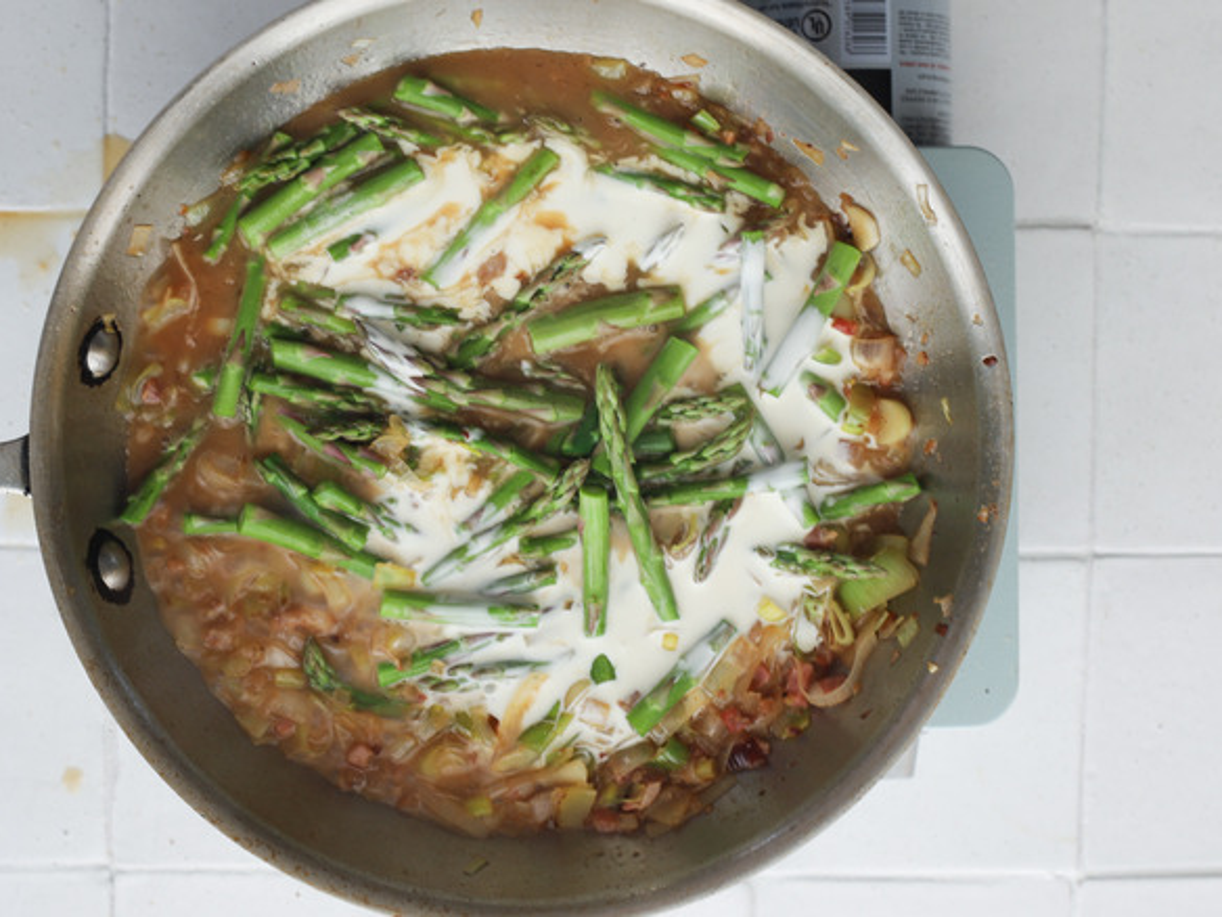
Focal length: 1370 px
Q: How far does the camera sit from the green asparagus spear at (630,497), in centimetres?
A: 41.9 cm
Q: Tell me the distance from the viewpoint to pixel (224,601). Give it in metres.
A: 0.431 m
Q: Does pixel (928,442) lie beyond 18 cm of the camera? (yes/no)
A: yes
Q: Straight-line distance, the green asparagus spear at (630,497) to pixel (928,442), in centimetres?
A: 9.4 cm
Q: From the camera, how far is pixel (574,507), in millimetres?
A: 429 mm
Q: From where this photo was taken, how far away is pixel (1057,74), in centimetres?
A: 48.4 cm
